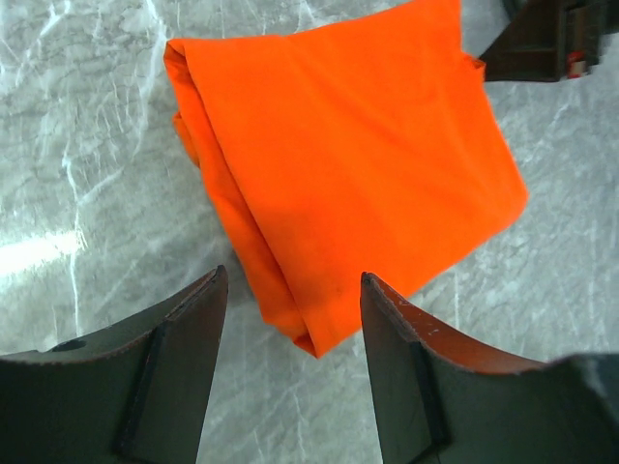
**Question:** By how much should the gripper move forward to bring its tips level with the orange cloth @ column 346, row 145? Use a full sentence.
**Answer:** Counting only the direction the gripper points, the orange cloth @ column 346, row 145 is ahead of the jaw tips by 0.131 metres.

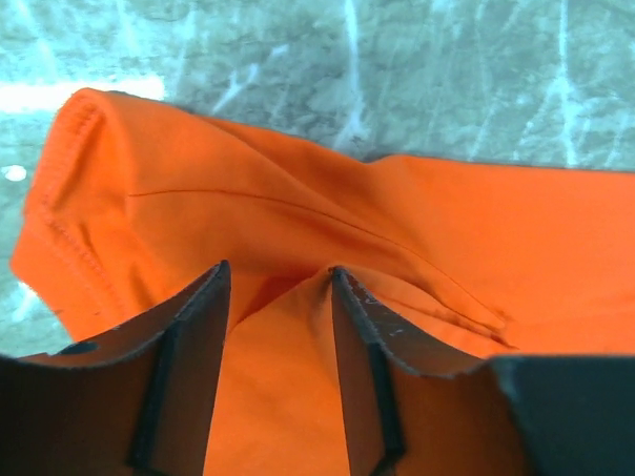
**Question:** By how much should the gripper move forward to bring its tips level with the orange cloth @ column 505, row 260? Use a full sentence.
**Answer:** Counting only the direction the gripper points, the orange cloth @ column 505, row 260 is ahead of the jaw tips by 0.045 metres.

